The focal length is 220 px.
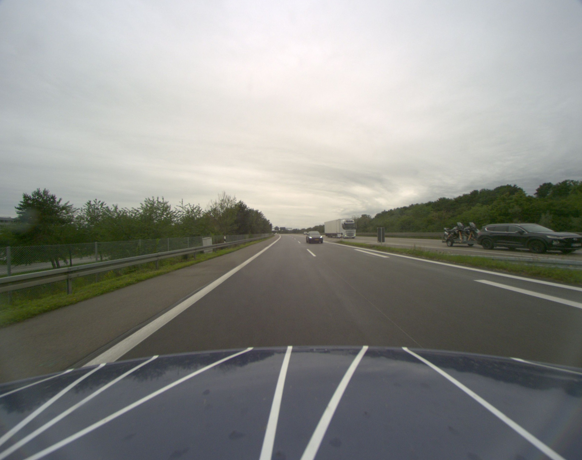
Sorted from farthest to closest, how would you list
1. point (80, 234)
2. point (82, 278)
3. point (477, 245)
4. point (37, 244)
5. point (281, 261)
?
point (80, 234) → point (37, 244) → point (477, 245) → point (281, 261) → point (82, 278)

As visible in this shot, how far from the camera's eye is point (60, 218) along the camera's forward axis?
29.9m

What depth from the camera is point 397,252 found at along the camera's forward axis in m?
14.6

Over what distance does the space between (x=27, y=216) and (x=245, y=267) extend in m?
34.7

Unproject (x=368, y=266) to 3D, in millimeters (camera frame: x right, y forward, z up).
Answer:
(3424, 9921, -1645)

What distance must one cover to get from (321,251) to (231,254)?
747 centimetres

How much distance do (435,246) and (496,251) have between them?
507 cm

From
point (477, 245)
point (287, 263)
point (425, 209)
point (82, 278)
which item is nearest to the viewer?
point (82, 278)

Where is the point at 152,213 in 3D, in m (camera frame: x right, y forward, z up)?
(-13.35, 21.55, 1.57)

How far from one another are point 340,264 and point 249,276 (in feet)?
14.6

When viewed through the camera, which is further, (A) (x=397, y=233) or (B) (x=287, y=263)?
(A) (x=397, y=233)

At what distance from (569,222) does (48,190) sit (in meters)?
56.4

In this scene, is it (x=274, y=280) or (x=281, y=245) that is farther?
(x=281, y=245)

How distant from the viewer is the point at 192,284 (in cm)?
762

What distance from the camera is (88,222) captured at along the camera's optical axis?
3840 cm

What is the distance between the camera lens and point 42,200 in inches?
1131

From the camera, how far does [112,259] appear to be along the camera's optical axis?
21366mm

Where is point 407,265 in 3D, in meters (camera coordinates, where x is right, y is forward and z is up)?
(5.22, 9.96, -1.59)

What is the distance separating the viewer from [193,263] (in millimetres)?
12530

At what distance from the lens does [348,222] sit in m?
46.2

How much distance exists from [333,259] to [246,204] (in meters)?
42.1

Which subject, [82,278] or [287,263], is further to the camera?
[287,263]

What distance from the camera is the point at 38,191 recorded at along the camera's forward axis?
28.1 m
